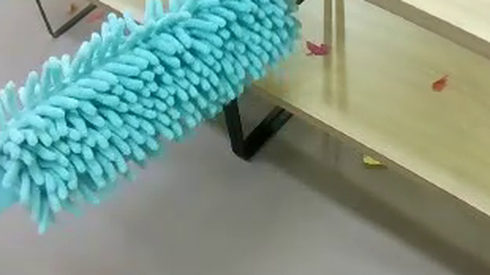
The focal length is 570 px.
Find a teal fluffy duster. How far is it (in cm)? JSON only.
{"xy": [65, 135], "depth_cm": 35.8}
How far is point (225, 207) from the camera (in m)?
0.67
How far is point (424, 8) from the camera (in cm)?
37.5
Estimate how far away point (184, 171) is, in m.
0.70
